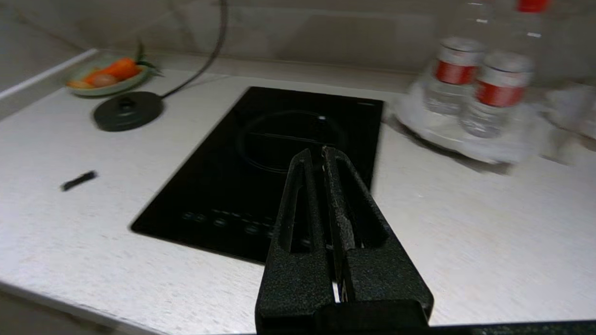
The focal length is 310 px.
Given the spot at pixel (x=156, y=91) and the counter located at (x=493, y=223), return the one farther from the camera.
spot at pixel (x=156, y=91)
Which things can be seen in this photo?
Cooktop, bottles, tray, plate of orange food, round black base with a cord, small black object, black gripper
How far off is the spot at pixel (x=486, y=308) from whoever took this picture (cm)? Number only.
32.5
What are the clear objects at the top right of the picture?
Plastic bottles with red and white labels
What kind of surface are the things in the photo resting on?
A white speckled countertop
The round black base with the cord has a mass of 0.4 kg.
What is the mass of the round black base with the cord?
The round black base with the cord has a mass of 0.4 kg.
